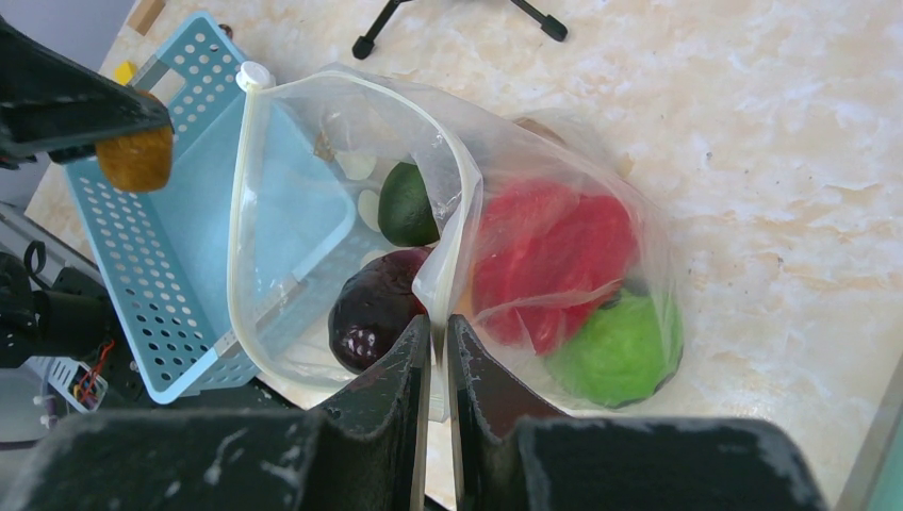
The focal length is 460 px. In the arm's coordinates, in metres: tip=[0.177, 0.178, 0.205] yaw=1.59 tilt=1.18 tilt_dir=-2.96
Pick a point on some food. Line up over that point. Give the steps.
Food: at (377, 306)
Going straight down, the gripper lands at: (439, 322)
Error right in the image: about -0.037 m
Error up in the image: about 0.012 m
Image right, in the arm's axes = (cos(yaw), sin(yaw)) = (cos(1.59), sin(1.59)) = (-0.019, 1.000)
Image up, in the arm's axes = (-sin(yaw), cos(yaw)) = (-1.000, -0.019)
Move = error right * image right + error up * image up = -0.037 * (-0.019, 1.000) + 0.012 * (-1.000, -0.019) = (-0.011, -0.037) m
New position = tip + move = (0.177, 0.178) + (-0.011, -0.037) = (0.166, 0.141) m
Length of the move = sqrt((-0.011)^2 + (-0.037)^2) = 0.039 m
Lined up before moving (within 0.02 m)? 0.039 >= 0.02, so no
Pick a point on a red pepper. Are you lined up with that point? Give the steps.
Red pepper: at (556, 242)
Going straight down, the gripper lands at: (439, 322)
Error right in the image: about 0.030 m
Error up in the image: about 0.048 m
Image right, in the arm's axes = (cos(yaw), sin(yaw)) = (cos(1.59), sin(1.59)) = (-0.019, 1.000)
Image up, in the arm's axes = (-sin(yaw), cos(yaw)) = (-1.000, -0.019)
Move = error right * image right + error up * image up = 0.030 * (-0.019, 1.000) + 0.048 * (-1.000, -0.019) = (-0.049, 0.029) m
New position = tip + move = (0.177, 0.178) + (-0.049, 0.029) = (0.128, 0.207) m
Length of the move = sqrt((-0.049)^2 + 0.029^2) = 0.057 m
Lined up (within 0.02 m)? 0.057 >= 0.02, so no
